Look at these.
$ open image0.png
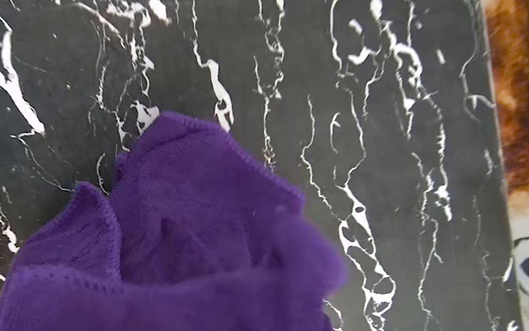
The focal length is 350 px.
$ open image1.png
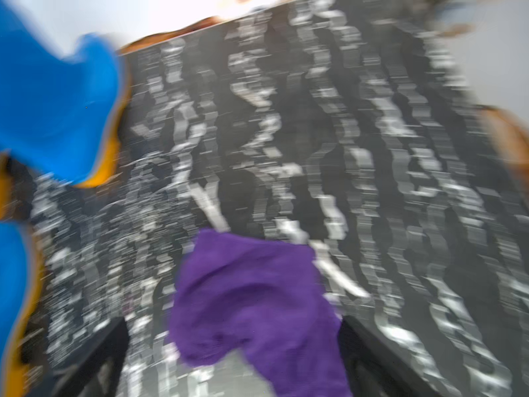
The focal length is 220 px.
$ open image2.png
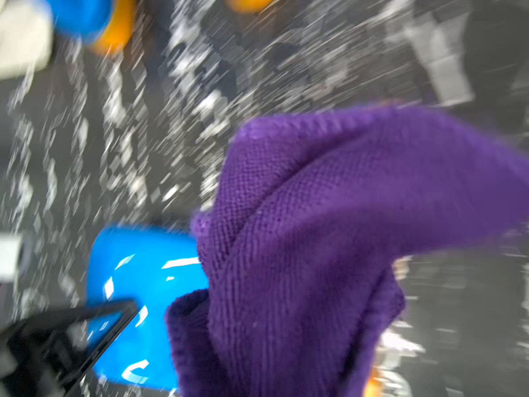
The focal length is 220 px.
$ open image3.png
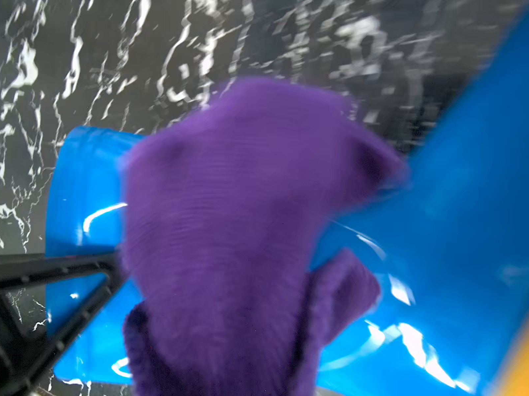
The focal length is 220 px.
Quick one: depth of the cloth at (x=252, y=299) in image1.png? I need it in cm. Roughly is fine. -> 22 centimeters
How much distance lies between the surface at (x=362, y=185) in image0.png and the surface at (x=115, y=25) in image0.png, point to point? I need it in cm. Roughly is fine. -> 21 centimeters
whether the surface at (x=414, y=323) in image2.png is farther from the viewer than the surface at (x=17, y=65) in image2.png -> no
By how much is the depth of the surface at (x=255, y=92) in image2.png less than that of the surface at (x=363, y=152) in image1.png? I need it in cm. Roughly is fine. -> 7 centimeters
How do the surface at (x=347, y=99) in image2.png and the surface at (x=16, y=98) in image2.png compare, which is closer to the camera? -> the surface at (x=347, y=99) in image2.png
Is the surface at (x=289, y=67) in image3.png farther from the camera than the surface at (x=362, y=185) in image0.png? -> no
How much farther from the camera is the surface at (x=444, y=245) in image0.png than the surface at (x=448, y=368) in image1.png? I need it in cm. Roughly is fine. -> 9 centimeters
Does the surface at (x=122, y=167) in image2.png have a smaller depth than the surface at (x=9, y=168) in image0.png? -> no
